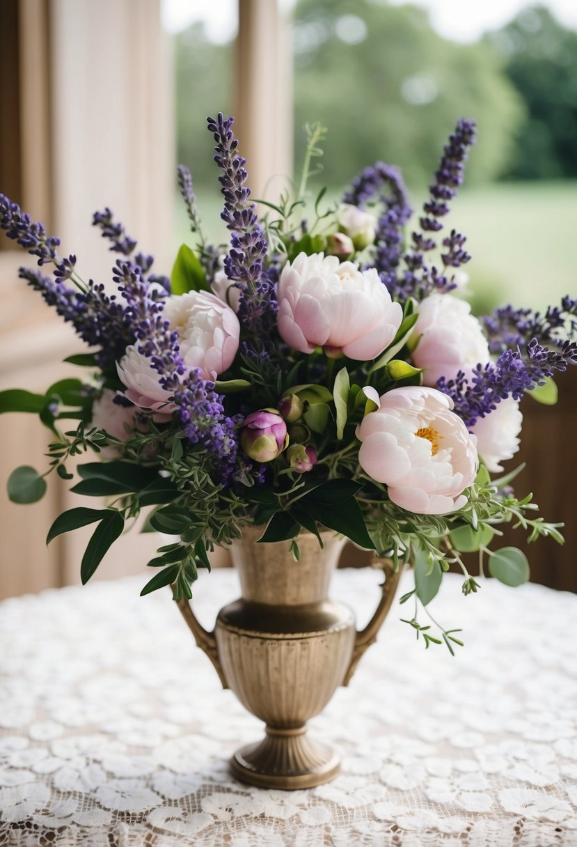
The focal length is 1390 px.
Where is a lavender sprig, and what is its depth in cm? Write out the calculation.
Position in the image: (243, 235)
Edge pixels: (219, 113), (265, 340)
Size in the image = √((265 - 219)² + (340 - 113)²) = 232 px
True size ≈ 18.1 cm
Depth = focal length · true size / size in the image = 1390 · 18.1 / 232 = 108.4 cm
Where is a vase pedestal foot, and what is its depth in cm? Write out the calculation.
Position in the image: (285, 760)
Edge pixels: (230, 763), (340, 760)
Size in the image = √((340 - 230)² + (763 - 760)²) = 110 px
True size ≈ 9.6 cm
Depth = focal length · true size / size in the image = 1390 · 9.6 / 110 = 121.3 cm
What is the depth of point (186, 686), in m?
1.450
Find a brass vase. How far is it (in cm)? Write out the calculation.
Position in the image: (287, 651)
Edge pixels: (280, 786), (301, 534)
Size in the image = √((301 - 280)² + (786 - 534)²) = 253 px
True size ≈ 21.7 cm
Depth = focal length · true size / size in the image = 1390 · 21.7 / 253 = 119.2 cm
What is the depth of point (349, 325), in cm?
106.9
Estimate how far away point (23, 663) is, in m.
1.493
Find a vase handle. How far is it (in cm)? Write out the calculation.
Position in the image: (378, 615)
Edge pixels: (346, 685), (392, 563)
Size in the image = √((392 - 346)² + (685 - 563)²) = 130 px
True size ≈ 11.5 cm
Depth = focal length · true size / size in the image = 1390 · 11.5 / 130 = 123.0 cm
